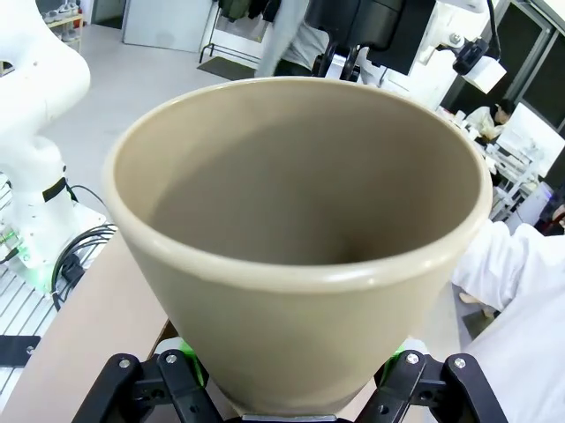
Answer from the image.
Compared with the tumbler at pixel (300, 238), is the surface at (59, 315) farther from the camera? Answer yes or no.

yes

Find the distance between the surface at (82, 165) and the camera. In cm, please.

172.5 centimetres

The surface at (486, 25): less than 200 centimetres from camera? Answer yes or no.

no

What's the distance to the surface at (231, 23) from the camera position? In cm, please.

320.7 centimetres

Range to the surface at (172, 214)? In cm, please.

9.9 centimetres

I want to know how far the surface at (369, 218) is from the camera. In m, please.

0.121 metres

